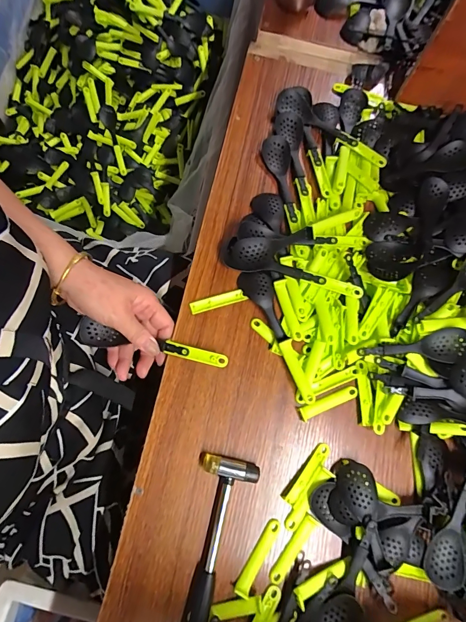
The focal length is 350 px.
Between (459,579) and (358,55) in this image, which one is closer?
(459,579)

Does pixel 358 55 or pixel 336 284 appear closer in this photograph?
pixel 336 284

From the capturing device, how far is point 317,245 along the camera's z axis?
1.466 ft

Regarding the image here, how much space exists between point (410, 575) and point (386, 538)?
52 mm

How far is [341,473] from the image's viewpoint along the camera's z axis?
38.9 cm

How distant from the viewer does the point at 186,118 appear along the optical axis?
86.9 cm

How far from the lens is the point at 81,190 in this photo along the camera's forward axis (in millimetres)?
849

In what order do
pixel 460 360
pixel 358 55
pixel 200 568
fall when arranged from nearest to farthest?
pixel 200 568 → pixel 460 360 → pixel 358 55

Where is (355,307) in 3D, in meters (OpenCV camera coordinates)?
(0.149, -0.005, 0.428)

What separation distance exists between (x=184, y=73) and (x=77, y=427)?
0.87 m

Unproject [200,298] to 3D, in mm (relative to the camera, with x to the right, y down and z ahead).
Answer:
(-40, -15, 428)

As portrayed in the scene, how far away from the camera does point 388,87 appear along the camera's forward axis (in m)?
0.55

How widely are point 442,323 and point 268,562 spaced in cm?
33.3

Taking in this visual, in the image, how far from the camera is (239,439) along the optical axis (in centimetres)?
40.0

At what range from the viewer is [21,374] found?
25.5cm

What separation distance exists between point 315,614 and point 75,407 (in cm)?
33.7

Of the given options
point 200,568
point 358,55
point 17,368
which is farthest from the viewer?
point 358,55

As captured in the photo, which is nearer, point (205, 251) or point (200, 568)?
point (200, 568)

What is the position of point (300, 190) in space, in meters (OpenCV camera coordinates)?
(0.091, -0.162, 0.474)

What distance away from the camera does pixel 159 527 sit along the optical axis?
1.218 ft

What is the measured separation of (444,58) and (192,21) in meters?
0.69

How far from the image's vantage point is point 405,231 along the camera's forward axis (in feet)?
1.51

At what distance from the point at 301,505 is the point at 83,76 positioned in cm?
100.9
